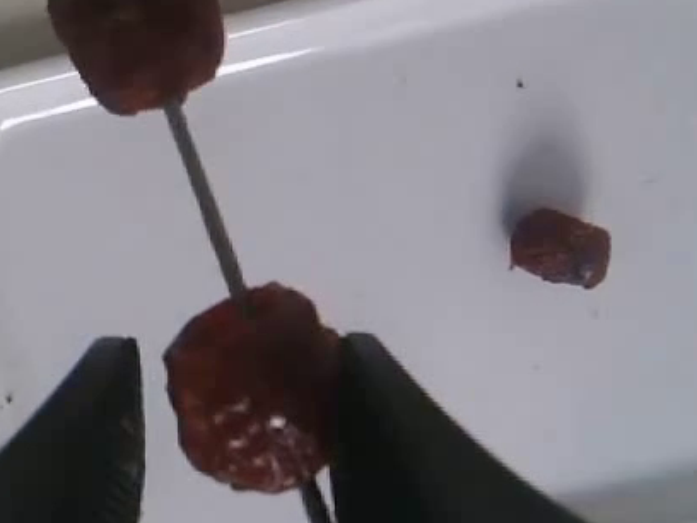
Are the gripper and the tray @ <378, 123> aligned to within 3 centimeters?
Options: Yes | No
No
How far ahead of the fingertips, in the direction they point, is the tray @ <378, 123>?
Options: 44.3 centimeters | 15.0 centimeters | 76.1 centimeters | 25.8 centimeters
15.0 centimeters
